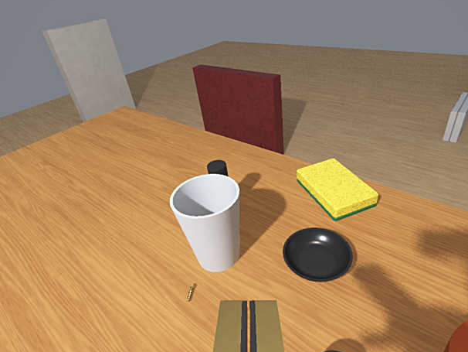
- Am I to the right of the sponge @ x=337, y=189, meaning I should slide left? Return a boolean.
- False
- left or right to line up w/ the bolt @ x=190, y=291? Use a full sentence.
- The bolt @ x=190, y=291 is positioned to the gripper's left.
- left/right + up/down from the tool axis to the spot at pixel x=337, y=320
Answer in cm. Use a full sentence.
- To center the spot at pixel x=337, y=320 on the tool axis, the gripper moves 9.5 cm right and 12.7 cm down.
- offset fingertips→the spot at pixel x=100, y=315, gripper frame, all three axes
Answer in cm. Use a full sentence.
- Reaching the spot at pixel x=100, y=315 means the fingers travel 17.3 cm left, 14.5 cm down and 19.4 cm forward.
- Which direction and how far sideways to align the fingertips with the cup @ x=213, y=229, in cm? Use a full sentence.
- The left/right displacement of the cup @ x=213, y=229 relative to the tool tip is 3.8 cm left.
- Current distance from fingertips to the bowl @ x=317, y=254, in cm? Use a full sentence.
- The Euclidean distance from the gripper fingertips to the bowl @ x=317, y=254 is 27.0 cm.
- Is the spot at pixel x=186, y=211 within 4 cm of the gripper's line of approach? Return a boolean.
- False
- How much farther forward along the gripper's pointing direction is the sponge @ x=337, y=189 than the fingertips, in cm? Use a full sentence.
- In the gripper's forward direction, the gap from the tips to the sponge @ x=337, y=189 measures 32.4 cm.
